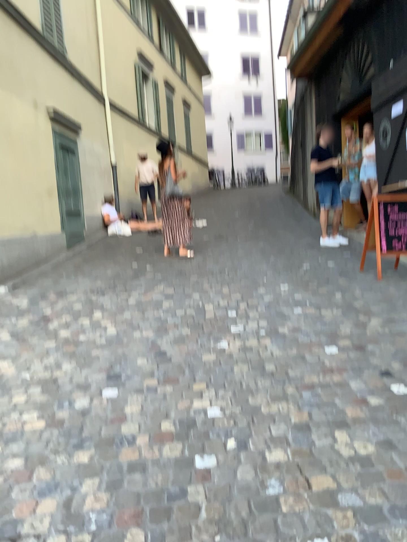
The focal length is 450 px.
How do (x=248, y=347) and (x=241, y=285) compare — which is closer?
(x=248, y=347)

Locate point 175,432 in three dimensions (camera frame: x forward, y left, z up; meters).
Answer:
(2.28, 0.14, -0.85)

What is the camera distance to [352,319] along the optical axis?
363cm

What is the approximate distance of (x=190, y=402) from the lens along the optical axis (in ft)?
8.40

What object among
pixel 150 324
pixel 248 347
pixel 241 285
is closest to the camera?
pixel 248 347

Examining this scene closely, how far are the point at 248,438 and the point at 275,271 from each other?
2899 millimetres

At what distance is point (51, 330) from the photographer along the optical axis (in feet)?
12.3

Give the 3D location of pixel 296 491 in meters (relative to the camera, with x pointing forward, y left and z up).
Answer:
(1.83, -0.38, -0.92)

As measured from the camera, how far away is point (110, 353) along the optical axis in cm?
326

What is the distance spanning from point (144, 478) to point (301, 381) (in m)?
1.17

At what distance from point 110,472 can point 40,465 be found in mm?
335

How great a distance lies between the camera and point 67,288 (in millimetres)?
4605

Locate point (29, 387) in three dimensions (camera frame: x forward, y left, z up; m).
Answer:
(2.85, 1.09, -0.77)

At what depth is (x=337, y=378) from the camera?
8.95ft

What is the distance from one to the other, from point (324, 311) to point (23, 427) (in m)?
2.49

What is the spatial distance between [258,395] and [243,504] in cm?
89

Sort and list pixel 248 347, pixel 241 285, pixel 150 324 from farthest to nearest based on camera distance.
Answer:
pixel 241 285 → pixel 150 324 → pixel 248 347

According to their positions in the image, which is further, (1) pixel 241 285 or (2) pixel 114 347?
(1) pixel 241 285

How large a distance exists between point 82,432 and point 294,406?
1.13 m

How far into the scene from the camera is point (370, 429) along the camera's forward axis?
2.21m

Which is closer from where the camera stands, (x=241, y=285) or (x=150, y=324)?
(x=150, y=324)

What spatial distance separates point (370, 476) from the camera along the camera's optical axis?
6.24ft

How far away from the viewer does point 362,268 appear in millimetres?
4820
